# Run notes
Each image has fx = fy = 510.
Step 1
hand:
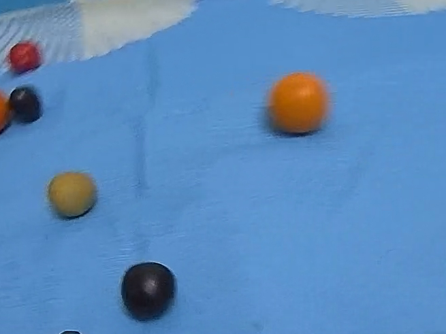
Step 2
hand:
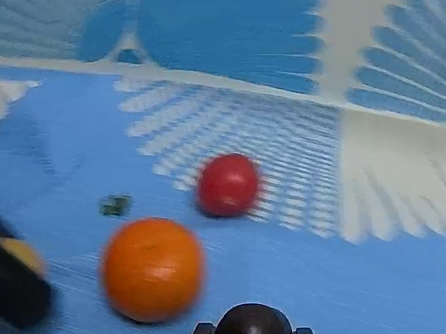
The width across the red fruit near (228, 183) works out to one inch.
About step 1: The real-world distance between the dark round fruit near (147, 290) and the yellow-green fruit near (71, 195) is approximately three inches.
